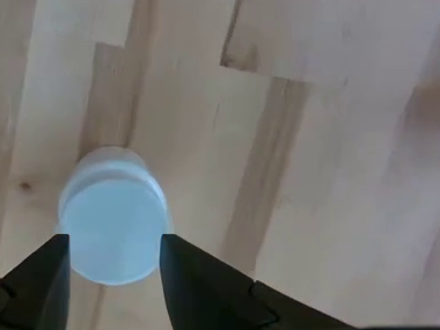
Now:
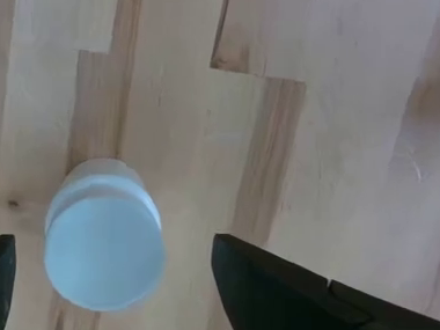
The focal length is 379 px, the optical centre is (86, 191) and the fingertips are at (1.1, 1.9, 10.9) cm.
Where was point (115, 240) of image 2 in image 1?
[125, 220]
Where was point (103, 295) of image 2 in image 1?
[112, 272]
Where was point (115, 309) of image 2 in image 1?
[120, 284]
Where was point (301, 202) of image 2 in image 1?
[300, 196]
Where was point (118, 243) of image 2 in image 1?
[128, 223]
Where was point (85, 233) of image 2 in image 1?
[97, 215]
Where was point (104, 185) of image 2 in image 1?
[117, 170]
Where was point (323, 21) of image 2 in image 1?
[330, 25]
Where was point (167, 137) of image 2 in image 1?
[176, 128]
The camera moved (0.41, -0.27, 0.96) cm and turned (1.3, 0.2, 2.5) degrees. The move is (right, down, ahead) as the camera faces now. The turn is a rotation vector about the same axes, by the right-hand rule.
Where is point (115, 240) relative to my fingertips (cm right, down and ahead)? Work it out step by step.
Same point in image 1: (125, 220)
Lens distortion: small
Without the rotation = (125, 220) rotated by (-1.3, -0.2, -2.5) degrees = (125, 227)
Shift in y = 227 - 240 = -13 px
Pixels from centre = 227 - 191 = 36 px
Depth = (focal length * move down - pixels from centre * move ahead) / shift = (379 * (-0.27) - 36 * 0.96) / (-13) = (-102.33 - 34.56) / (-13) = -136.89 / (-13) = 10.5 cm
Right of the camera = (x - centre x) * depth / focal length = (115 - 86) * 10.5 / 379 = 0.8 cm
Down from the camera = (y - centre y) * depth / focal length = (240 - 191) * 10.5 / 379 = 1.4 cm
From the fingertips = (right, down, depth) - fingertips = (0.8, 1.4, 10.5) - (1.1, 1.9, 10.9) = (-0.3, -0.5, -0.4) cm
Between the fingers? yes
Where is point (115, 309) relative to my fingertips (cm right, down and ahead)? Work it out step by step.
Same point in image 1: (120, 284)
Lens distortion: small
Without the rotation = (120, 284) rotated by (-1.3, -0.2, -2.5) degrees = (123, 292)
Shift in y = 292 - 309 = -17 px
Pixels from centre = 292 - 191 = 101 px
Depth = (focal length * move down - pixels from centre * move ahead) / shift = (379 * (-0.27) - 101 * 0.96) / (-17) = (-102.33 - 96.96) / (-17) = -199.29 / (-17) = 11.7 cm
Right of the camera = (x - centre x) * depth / focal length = (115 - 86) * 11.7 / 379 = 0.9 cm
Down from the camera = (y - centre y) * depth / focal length = (309 - 191) * 11.7 / 379 = 3.6 cm
From the fingertips = (right, down, depth) - fingertips = (0.9, 3.6, 11.7) - (1.1, 1.9, 10.9) = (-0.2, 1.7, 0.8) cm
Between the fingers? no
